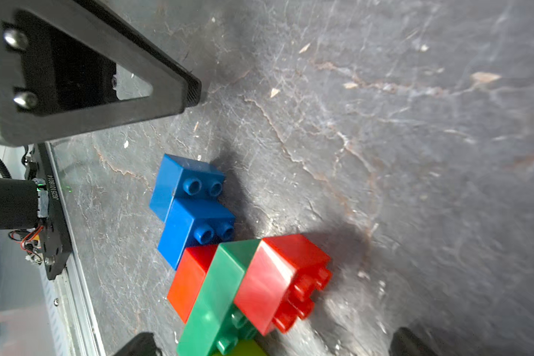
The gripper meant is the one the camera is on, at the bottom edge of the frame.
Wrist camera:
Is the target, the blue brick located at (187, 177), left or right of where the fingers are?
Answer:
left
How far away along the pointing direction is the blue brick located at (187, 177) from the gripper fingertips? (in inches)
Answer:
3
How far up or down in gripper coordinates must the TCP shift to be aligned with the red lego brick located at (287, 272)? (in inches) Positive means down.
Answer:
-1
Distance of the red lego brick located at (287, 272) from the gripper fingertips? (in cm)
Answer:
3
